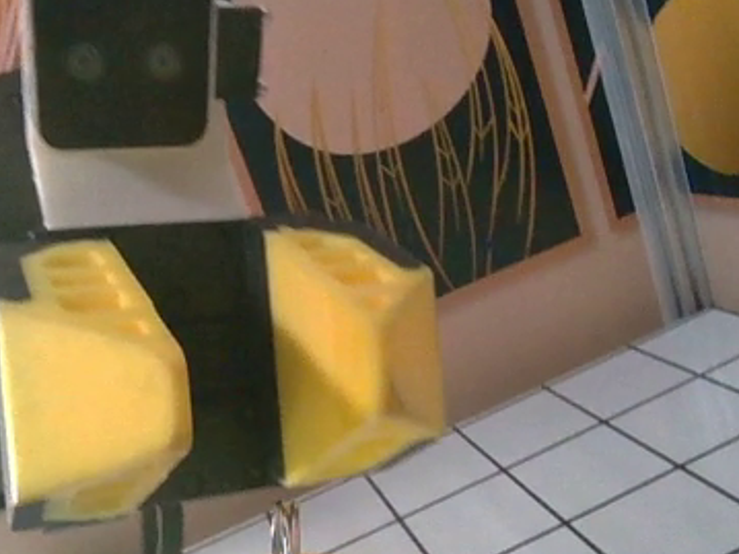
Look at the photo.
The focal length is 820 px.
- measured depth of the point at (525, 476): 0.694 metres.
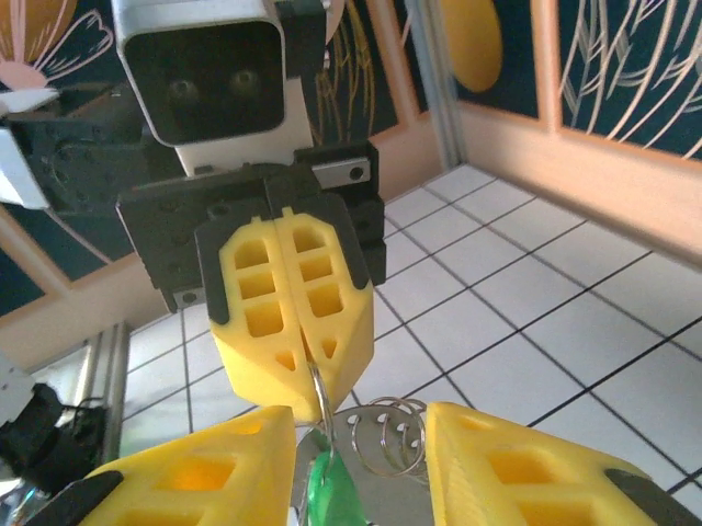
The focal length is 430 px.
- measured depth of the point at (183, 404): 0.581 metres.
